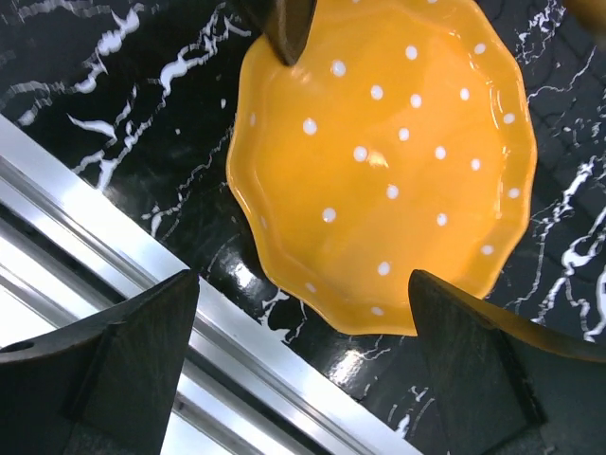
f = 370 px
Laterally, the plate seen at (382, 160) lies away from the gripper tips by 0.045 meters right.
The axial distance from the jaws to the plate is 0.087 meters.
